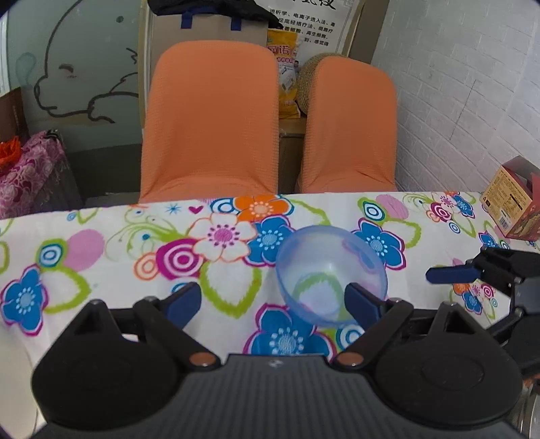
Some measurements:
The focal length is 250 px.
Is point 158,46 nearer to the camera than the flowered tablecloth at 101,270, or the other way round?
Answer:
The flowered tablecloth at 101,270.
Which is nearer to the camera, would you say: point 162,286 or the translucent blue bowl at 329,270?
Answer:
Point 162,286.
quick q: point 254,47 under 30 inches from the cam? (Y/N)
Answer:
Y.
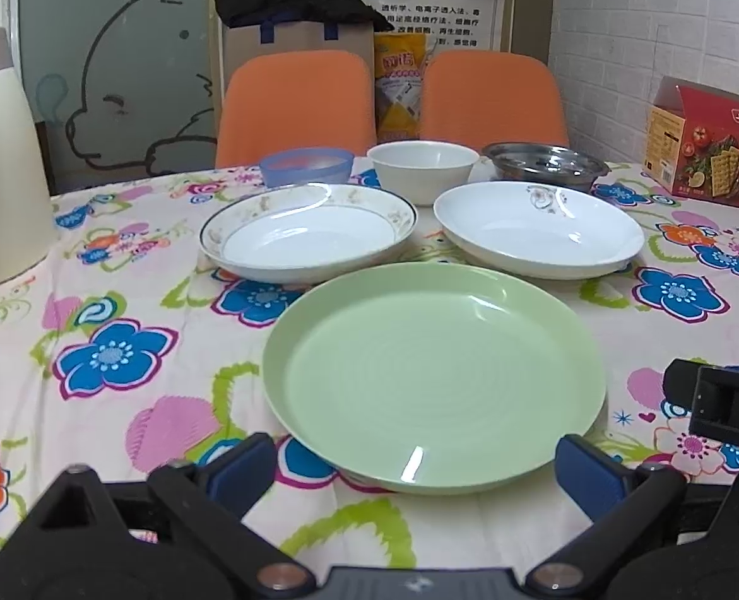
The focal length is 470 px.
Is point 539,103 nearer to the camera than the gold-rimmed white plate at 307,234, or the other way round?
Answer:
The gold-rimmed white plate at 307,234.
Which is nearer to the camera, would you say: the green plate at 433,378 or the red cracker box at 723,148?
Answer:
The green plate.
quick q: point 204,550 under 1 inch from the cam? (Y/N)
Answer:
N.
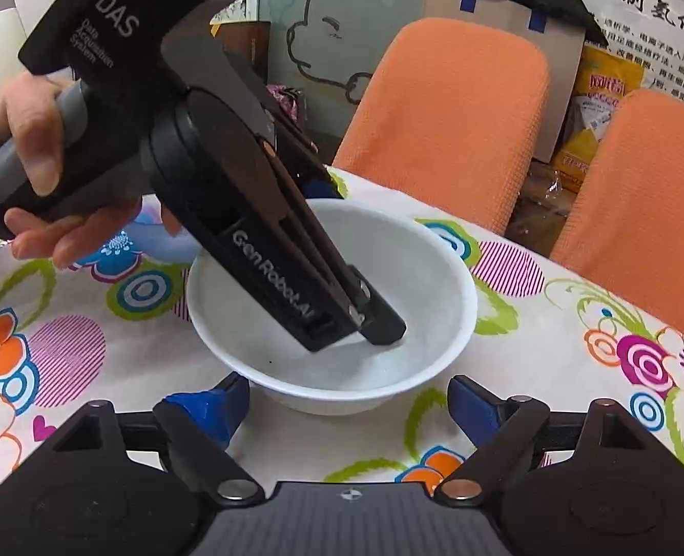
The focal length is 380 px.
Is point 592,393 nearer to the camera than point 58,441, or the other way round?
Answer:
Point 58,441.
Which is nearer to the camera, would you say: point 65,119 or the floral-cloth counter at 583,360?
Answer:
Point 65,119.
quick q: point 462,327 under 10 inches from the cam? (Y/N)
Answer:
Y.
